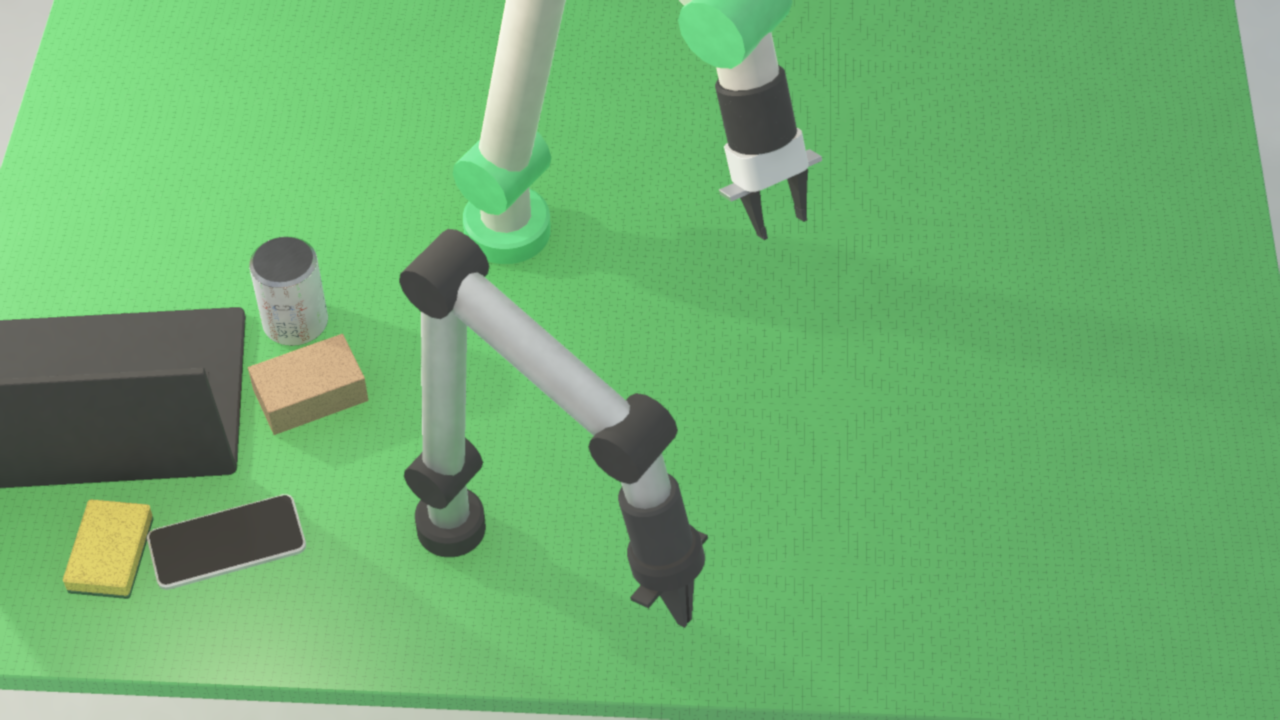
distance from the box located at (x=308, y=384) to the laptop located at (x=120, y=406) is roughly 0.23 metres
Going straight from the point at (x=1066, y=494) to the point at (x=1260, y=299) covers 0.37 metres.
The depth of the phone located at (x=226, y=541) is 2.30 metres.
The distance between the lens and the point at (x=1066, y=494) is 2.34 metres.
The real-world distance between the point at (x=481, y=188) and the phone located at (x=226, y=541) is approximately 0.49 metres.
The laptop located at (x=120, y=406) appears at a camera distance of 2.22 metres.
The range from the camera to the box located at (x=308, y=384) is 2.39 metres.
